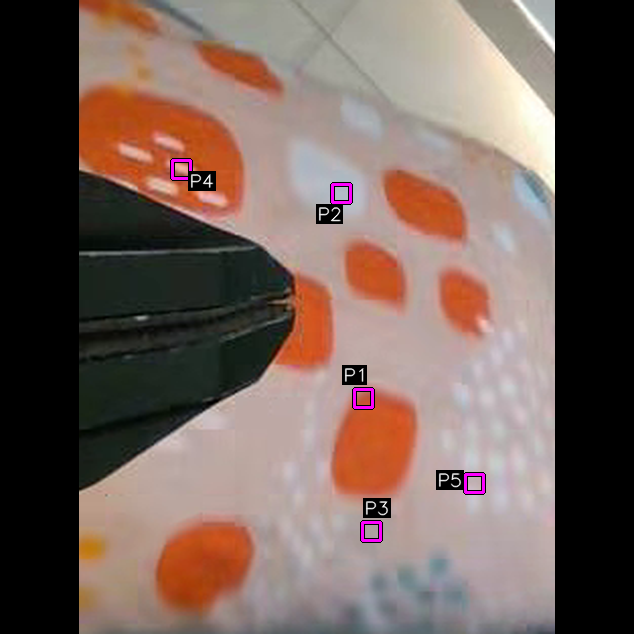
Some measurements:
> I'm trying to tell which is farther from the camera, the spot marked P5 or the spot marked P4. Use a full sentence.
Of the spot marked P5 and the spot marked P4, the one farther from the camera is the spot marked P5.
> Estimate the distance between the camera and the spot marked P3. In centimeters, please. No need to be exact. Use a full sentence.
By my estimate, the spot marked P3 is 45 centimeters from the camera.
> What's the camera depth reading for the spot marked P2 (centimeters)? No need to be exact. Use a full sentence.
Relative to the camera, the spot marked P2 sits at a depth of 46 centimeters.
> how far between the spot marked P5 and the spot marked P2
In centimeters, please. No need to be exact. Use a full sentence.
A string stretched from the spot marked P5 to the spot marked P2 would measure 19 centimeters.
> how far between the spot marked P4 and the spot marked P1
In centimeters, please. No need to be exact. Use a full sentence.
The estimated distance from the spot marked P1 to the spot marked P4 is 15 centimeters.
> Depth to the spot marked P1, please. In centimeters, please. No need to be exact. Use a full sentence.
The spot marked P1 sits 44 centimeters from the camera.
